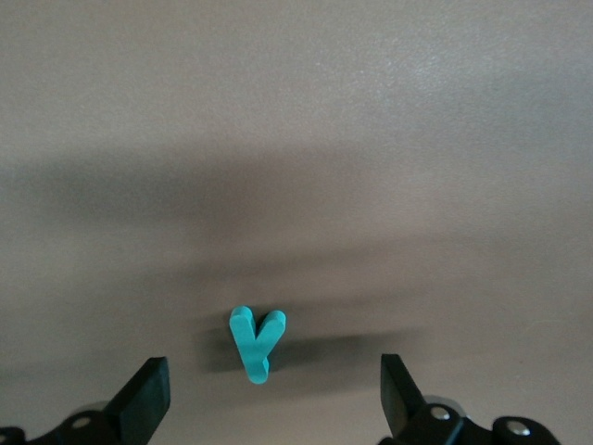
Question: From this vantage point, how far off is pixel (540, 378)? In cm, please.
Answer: Approximately 17.2 centimeters.

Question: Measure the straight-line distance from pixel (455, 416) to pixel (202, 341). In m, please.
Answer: approx 0.105 meters

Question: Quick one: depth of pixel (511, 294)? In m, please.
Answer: Maybe 0.160 meters.

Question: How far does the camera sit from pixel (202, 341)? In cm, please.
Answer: Pixel (202, 341) sits about 16.0 centimeters away.

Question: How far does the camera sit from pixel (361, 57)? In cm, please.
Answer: It's roughly 13.2 centimeters from the lens.

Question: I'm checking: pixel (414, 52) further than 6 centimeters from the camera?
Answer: yes

